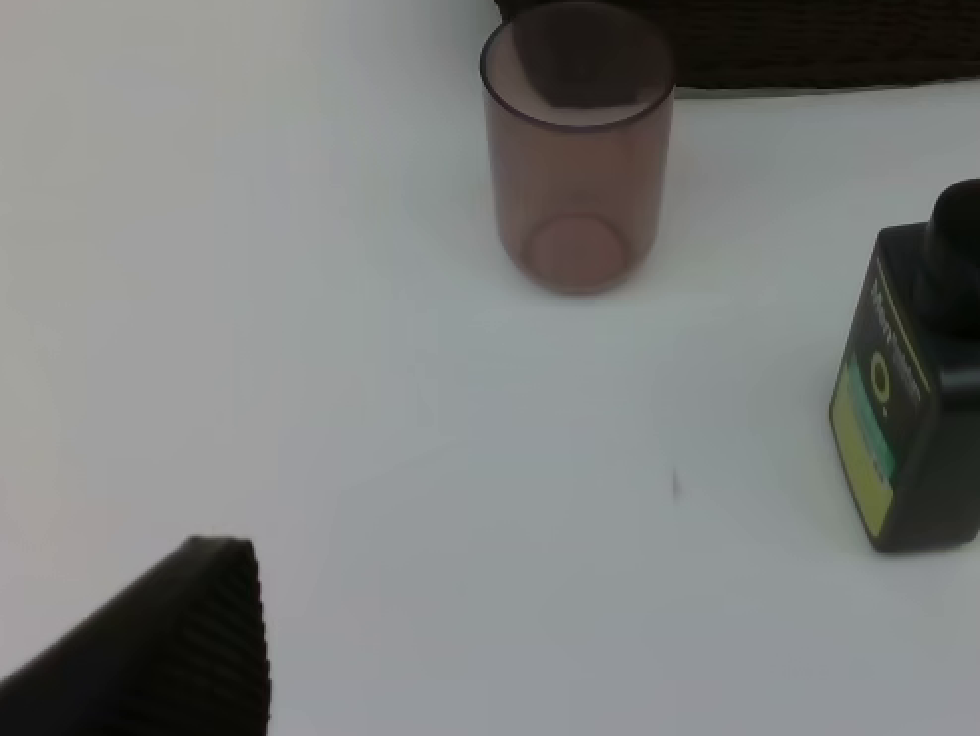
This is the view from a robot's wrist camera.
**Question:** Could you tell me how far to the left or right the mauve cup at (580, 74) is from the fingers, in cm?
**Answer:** Close to 1.0 centimetres to the left.

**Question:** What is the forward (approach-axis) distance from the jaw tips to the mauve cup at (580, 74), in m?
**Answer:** The mauve cup at (580, 74) is 0.329 metres ahead.

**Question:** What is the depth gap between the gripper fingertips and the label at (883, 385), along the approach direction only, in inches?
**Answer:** 8.9 inches more.

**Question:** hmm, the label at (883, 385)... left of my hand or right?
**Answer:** Right, as far as I can tell.

